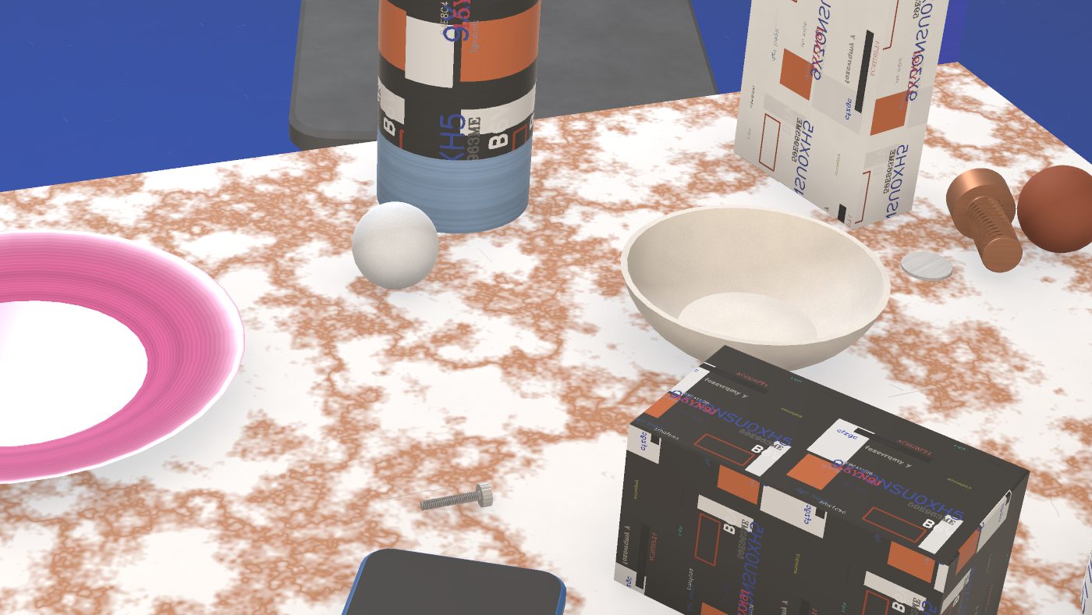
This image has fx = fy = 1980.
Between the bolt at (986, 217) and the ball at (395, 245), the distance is 28.8 cm.
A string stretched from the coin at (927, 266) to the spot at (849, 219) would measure 5.0 cm.
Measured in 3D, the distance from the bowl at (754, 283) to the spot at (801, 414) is 21.1 cm.
